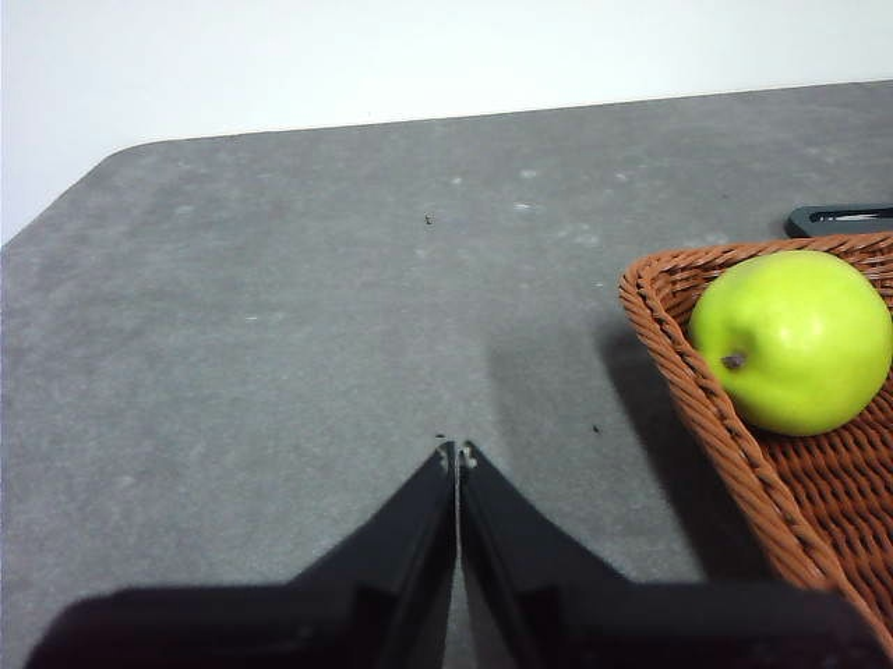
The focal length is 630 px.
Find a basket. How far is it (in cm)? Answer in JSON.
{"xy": [814, 495], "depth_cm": 24.2}
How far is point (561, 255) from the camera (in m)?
0.442
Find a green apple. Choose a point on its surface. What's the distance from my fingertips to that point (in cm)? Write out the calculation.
Where the fingertips would meet: at (456, 463), depth: about 13.3 cm
Green apple: at (791, 328), depth: about 22.9 cm
Ahead = object depth - fingertip depth = 22.9 - 13.3 = 9.6 cm
Right of the fingertips: about 12.0 cm
Down from the fingertips: about -3.0 cm
Total distance = sqrt(ahead^2 + right^2 + down^2) = sqrt(9.6^2 + 12.0^2 + (-3.0)^2) = 15.7 cm
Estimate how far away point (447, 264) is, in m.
0.442
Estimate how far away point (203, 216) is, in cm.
53.7
